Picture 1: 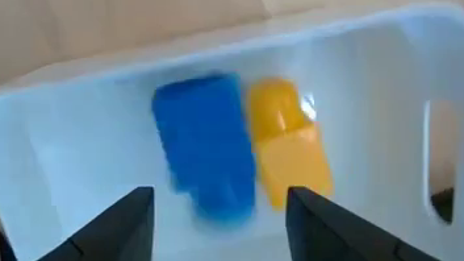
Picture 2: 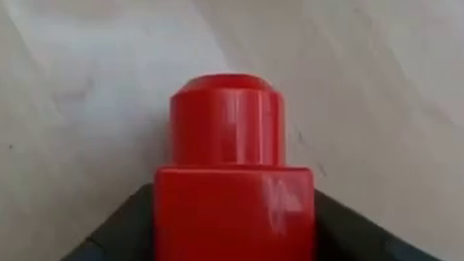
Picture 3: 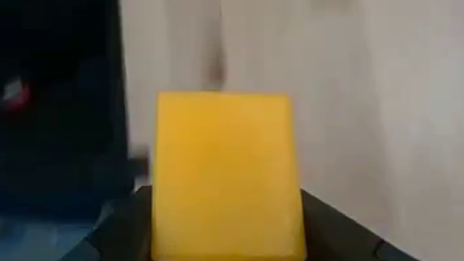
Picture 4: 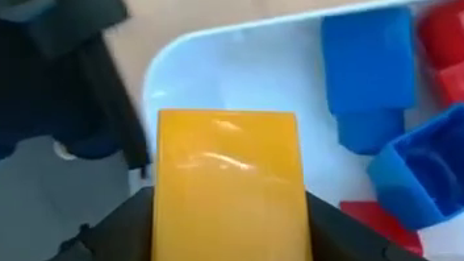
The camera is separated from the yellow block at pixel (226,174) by 88 millimeters.
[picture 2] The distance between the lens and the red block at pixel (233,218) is 81 millimeters.
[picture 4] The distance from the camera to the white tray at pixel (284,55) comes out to 208 millimeters.
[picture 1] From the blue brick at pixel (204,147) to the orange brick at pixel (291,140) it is 48 millimeters.
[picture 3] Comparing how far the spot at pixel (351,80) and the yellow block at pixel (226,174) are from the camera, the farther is the spot at pixel (351,80).
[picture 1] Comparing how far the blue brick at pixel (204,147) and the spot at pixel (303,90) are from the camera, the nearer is the blue brick at pixel (204,147).
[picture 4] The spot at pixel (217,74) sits 216 millimeters from the camera.
